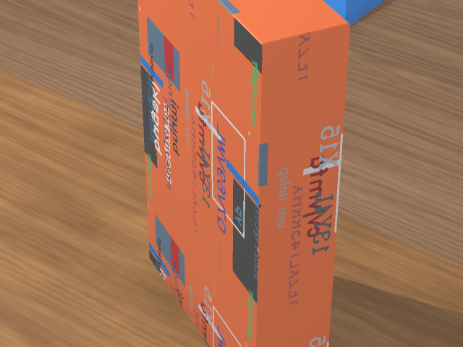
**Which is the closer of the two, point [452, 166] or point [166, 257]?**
point [166, 257]

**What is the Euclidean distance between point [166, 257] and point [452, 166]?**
138.4 cm

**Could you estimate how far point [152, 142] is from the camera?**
89.8 cm

